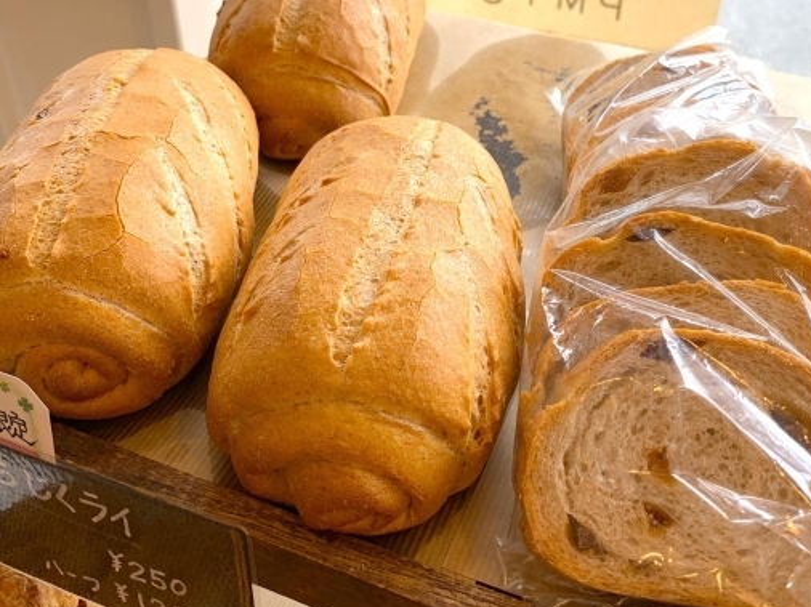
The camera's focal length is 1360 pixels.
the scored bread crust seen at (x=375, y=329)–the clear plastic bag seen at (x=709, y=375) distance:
11 centimeters
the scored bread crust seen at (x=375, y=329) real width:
9 centimeters
